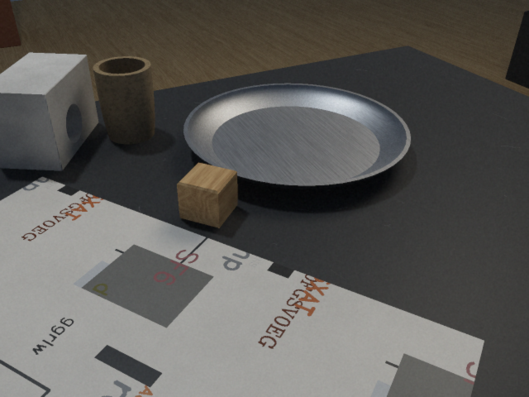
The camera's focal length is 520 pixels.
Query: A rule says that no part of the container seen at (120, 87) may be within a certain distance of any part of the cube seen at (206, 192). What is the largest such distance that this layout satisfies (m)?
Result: 0.09 m
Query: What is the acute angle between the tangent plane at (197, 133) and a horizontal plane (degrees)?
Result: 34°
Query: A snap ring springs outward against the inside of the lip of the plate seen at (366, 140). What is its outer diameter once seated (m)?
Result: 0.17 m
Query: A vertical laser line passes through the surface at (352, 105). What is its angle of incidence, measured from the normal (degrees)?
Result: 34°
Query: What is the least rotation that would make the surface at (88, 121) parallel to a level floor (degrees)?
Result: 90°
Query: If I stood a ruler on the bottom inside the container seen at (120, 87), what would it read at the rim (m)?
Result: 0.05 m
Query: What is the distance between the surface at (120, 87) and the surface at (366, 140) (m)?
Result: 0.19 m
